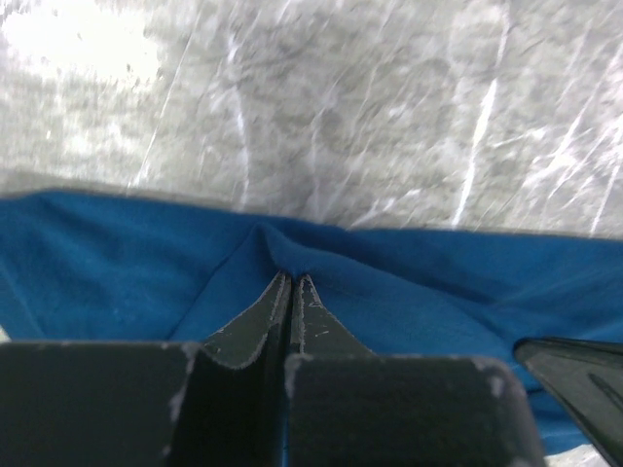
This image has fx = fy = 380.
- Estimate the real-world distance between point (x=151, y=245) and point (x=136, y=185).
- 2.7 cm
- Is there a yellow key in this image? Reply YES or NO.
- NO
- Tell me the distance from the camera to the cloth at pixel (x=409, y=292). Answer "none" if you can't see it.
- 21.3 cm
